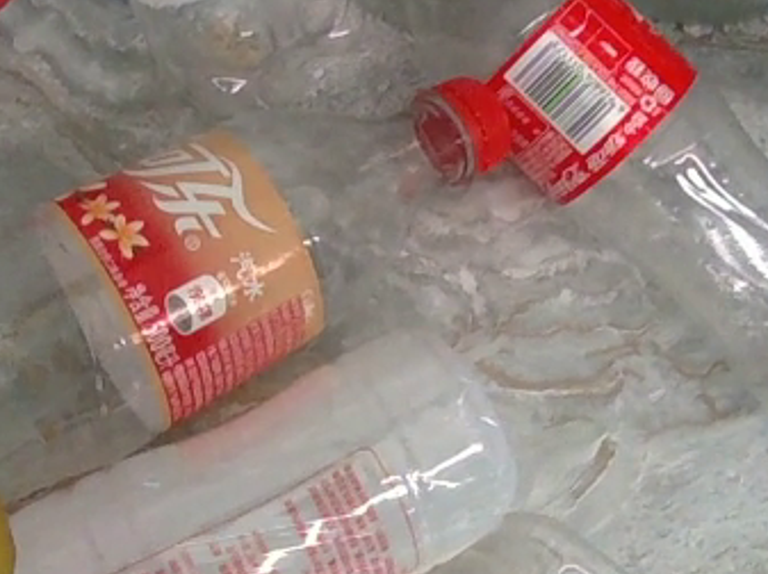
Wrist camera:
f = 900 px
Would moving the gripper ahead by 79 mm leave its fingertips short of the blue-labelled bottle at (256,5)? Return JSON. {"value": true}
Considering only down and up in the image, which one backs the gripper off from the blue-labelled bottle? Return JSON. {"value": "down"}
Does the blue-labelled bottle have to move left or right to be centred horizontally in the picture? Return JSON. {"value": "right"}
